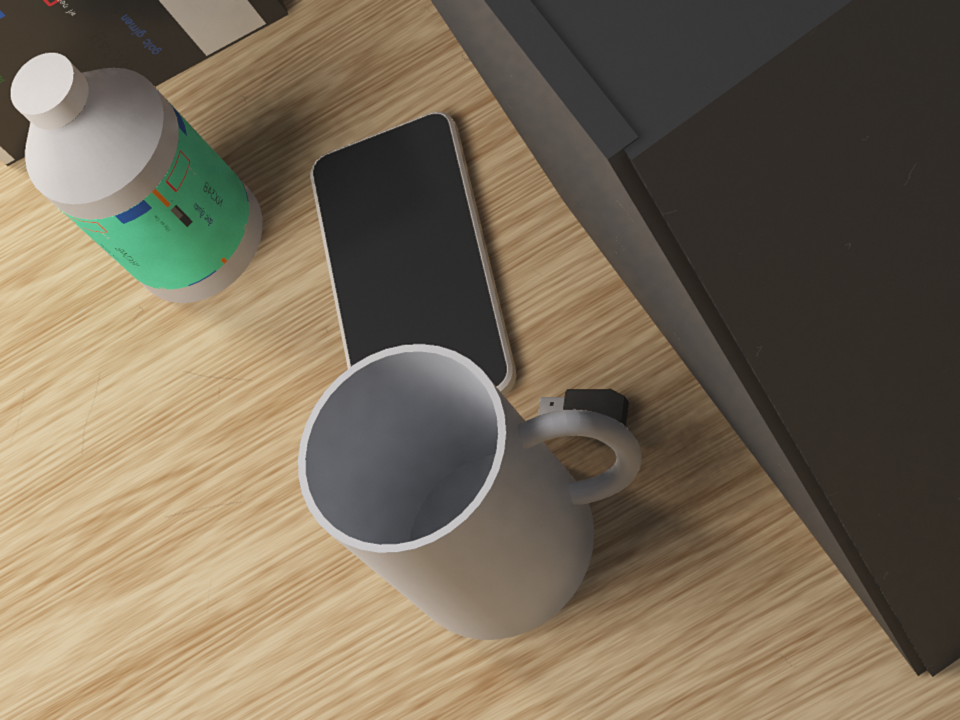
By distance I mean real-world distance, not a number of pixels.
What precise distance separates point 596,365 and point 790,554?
125mm

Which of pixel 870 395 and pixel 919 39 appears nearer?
pixel 919 39

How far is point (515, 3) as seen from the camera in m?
0.496

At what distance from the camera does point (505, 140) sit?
38.90 inches

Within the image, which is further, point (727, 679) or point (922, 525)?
point (727, 679)

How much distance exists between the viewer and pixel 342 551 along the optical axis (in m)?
0.929

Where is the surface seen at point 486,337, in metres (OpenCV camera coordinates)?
(0.003, -0.010, 0.939)

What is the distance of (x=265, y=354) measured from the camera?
98.6 centimetres

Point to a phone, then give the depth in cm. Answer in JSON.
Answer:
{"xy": [410, 247], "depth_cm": 97.2}

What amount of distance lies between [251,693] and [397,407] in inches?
5.89

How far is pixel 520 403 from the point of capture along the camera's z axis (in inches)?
36.56

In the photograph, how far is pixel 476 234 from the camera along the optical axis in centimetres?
96.3

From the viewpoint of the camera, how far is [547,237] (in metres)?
0.959

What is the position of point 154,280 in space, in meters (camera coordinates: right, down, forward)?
(-0.151, -0.037, 0.994)

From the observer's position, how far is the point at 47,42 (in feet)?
3.356

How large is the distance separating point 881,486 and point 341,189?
0.404 m

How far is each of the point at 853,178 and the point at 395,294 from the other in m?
0.463

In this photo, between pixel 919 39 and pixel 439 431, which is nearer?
pixel 919 39
